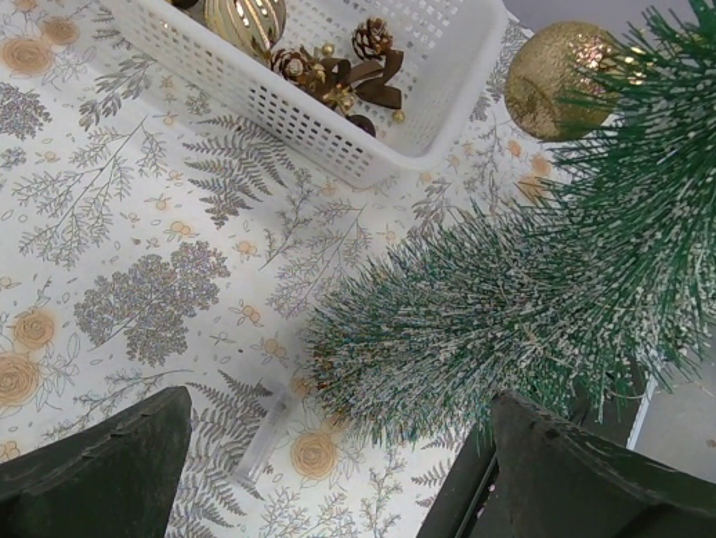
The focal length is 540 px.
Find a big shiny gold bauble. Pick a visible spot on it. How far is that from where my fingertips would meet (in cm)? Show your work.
Where the fingertips would meet: pixel (337, 403), depth ≈ 14.9 cm
Big shiny gold bauble: pixel (543, 75), depth ≈ 17.1 cm
Forward = object depth - fingertip depth = 17.1 - 14.9 = 2.2 cm
Right of the fingertips ≈ 6.6 cm
Down from the fingertips ≈ -10.2 cm
Distance = sqrt(forward^2 + right^2 + down^2) = sqrt(2.2^2 + 6.6^2 + (-10.2)^2) = 12.3 cm
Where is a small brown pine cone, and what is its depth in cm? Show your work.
Position in the image: (372, 38)
Edge pixels: (363, 24), (381, 58)
Apparent size = sqrt((381 - 363)^2 + (58 - 24)^2) = 38 px
Actual size ≈ 3.9 cm
Depth = focal length * actual size / apparent size = 540 * 3.9 / 38 = 55.4 cm
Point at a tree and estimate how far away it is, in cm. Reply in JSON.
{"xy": [589, 271], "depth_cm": 18.9}
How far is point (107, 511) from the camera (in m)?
0.098
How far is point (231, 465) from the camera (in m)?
0.427
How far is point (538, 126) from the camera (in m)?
0.181
